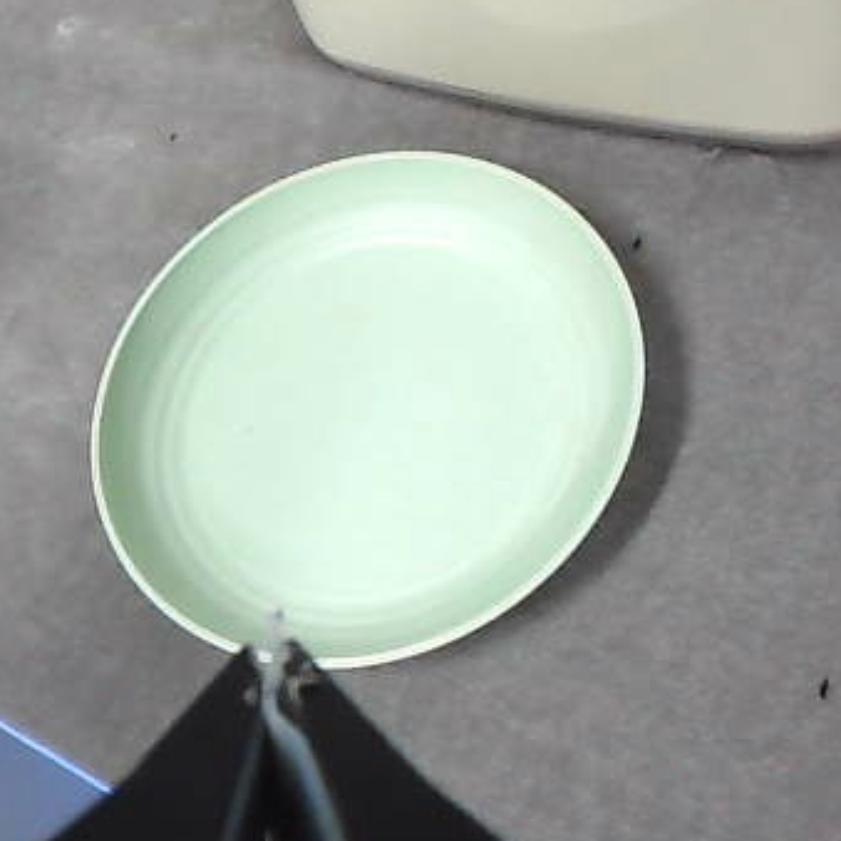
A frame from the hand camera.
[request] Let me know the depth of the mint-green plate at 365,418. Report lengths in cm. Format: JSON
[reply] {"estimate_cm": 40.0}
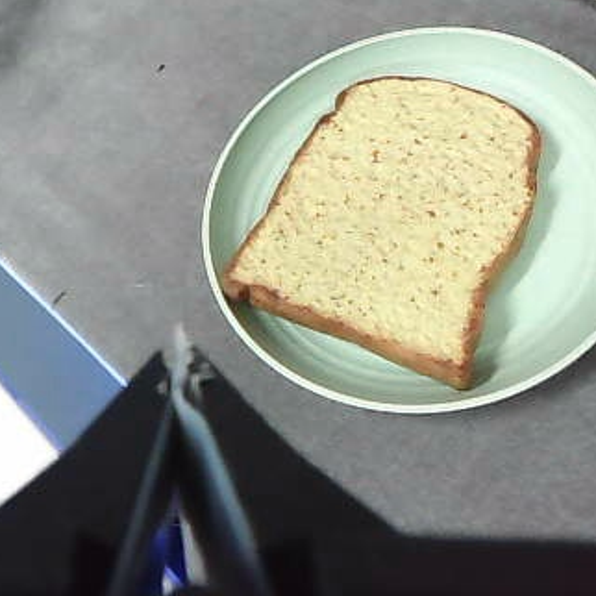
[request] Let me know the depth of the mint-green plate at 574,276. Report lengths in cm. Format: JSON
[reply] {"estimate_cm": 35.9}
